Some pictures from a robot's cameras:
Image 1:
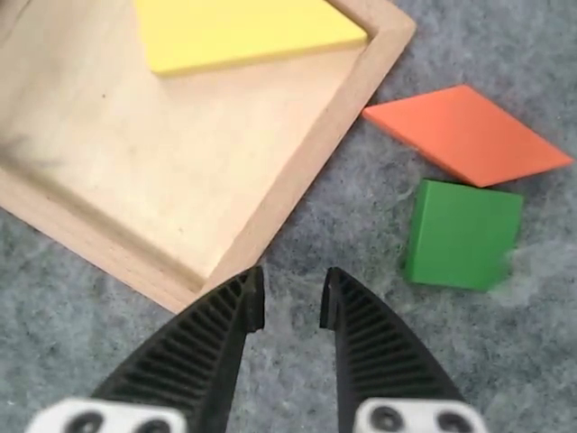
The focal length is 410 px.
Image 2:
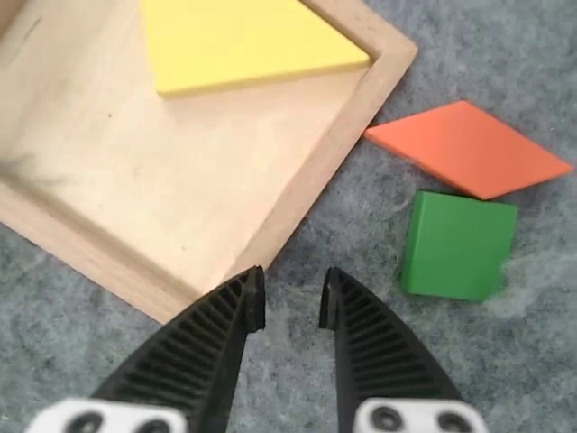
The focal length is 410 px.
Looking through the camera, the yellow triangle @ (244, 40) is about 5.0 inches away.
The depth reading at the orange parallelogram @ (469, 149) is 5.4 inches.
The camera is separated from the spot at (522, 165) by 5.5 inches.
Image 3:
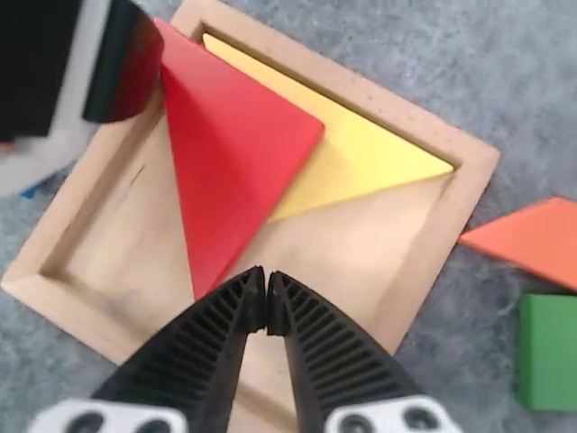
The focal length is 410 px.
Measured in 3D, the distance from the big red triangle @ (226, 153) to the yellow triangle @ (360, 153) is 1.7 inches.
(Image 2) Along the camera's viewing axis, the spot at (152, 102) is 5.3 inches out.
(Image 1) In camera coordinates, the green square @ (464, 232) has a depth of 5.5 inches.
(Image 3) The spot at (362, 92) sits 5.4 inches from the camera.
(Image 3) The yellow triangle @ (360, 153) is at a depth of 5.3 inches.
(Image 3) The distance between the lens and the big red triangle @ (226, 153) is 5.0 inches.
